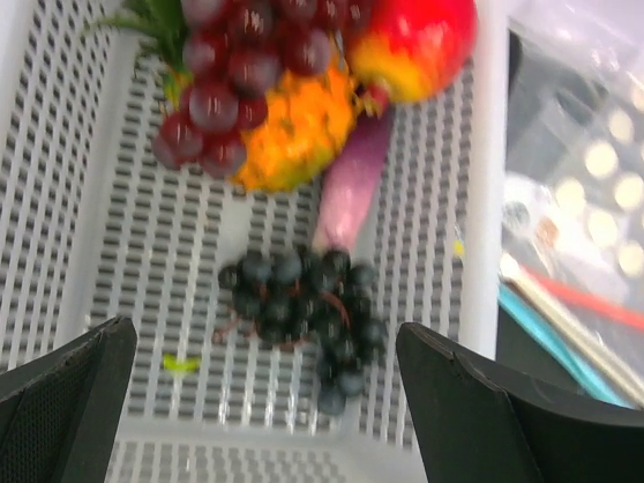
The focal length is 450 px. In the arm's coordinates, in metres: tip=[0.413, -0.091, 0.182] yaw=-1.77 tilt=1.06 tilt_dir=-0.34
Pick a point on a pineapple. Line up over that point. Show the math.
Pineapple: pixel (312, 118)
Going straight down, the gripper lands at: (209, 345)
Error right in the picture ≈ 0.041 m
Error up in the picture ≈ 0.117 m
Picture right, in the arm's axes = (cos(yaw), sin(yaw)) = (cos(-1.77), sin(-1.77)) = (-0.198, -0.980)
Picture up, in the arm's axes = (-sin(yaw), cos(yaw)) = (0.980, -0.198)
Move = error right × picture right + error up × picture up = 0.041 × (-0.198, -0.980) + 0.117 × (0.980, -0.198) = (0.107, -0.063) m
New position = tip + move = (0.413, -0.091) + (0.107, -0.063) = (0.520, -0.154) m
Distance to move = √(0.107² + (-0.063)²) = 0.124 m
Lined up to begin with (within 0.02 m)? 0.124 ≥ 0.02, so no
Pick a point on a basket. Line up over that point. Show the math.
Basket: pixel (65, 233)
Going straight down, the gripper lands at: (209, 345)
Error right in the picture ≈ -0.089 m
Error up in the picture ≈ 0.064 m
Picture right, in the arm's axes = (cos(yaw), sin(yaw)) = (cos(-1.77), sin(-1.77)) = (-0.198, -0.980)
Picture up, in the arm's axes = (-sin(yaw), cos(yaw)) = (0.980, -0.198)
Move = error right × picture right + error up × picture up = -0.089 × (-0.198, -0.980) + 0.064 × (0.980, -0.198) = (0.080, 0.075) m
New position = tip + move = (0.413, -0.091) + (0.080, 0.075) = (0.493, -0.016) m
Distance to move = √(0.080² + 0.075²) = 0.110 m
Lined up to begin with (within 0.02 m)? 0.110 ≥ 0.02, so no
